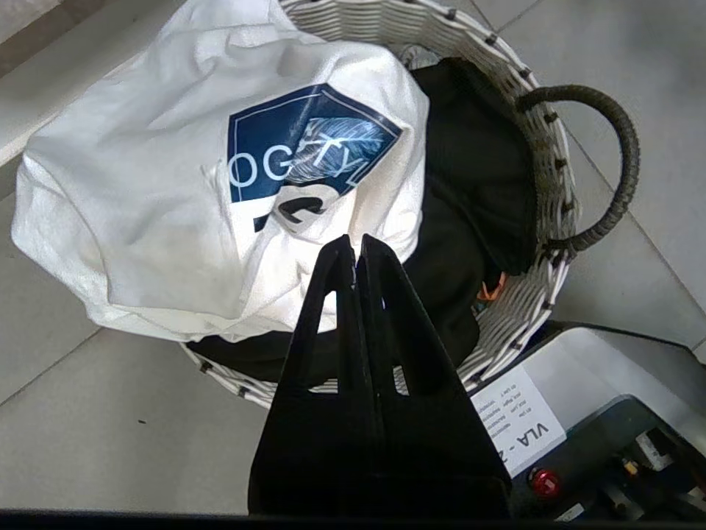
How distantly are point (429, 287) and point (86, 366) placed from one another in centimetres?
51.6

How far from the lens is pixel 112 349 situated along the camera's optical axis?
2.190 ft

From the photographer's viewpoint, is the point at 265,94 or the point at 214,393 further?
the point at 214,393

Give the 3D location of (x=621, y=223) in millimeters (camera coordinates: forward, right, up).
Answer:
(781, 410, 64)

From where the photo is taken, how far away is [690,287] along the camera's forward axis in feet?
2.615

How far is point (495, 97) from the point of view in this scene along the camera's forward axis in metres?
0.425

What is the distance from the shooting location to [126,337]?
0.670 meters

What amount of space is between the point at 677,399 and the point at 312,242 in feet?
1.500

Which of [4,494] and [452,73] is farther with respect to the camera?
[4,494]

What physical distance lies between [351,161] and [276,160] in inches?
1.85

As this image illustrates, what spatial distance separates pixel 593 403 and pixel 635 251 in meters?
0.363

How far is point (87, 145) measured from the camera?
29.8 centimetres

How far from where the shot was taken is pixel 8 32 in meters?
0.423

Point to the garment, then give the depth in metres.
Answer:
[158,213], 0.261 metres

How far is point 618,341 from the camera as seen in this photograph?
529 millimetres

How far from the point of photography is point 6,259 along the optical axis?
639 mm

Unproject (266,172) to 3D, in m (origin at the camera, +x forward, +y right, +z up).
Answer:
(0.249, -0.046, 0.048)

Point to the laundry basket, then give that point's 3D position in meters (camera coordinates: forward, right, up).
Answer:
(548, 183), at (0.430, 0.165, 0.070)

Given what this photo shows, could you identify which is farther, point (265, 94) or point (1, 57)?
point (1, 57)
